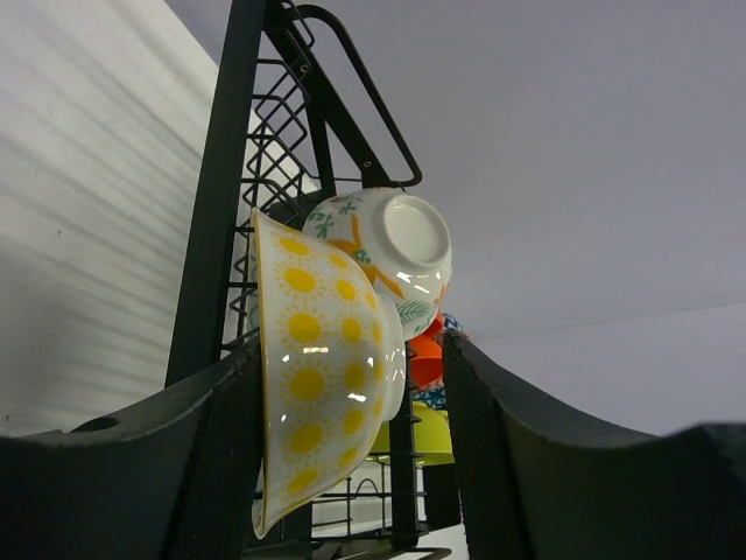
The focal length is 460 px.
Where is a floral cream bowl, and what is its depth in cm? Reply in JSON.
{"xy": [391, 250], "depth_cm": 29.8}
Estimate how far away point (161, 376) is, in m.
0.283
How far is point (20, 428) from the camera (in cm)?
20.4
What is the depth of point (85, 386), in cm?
23.6
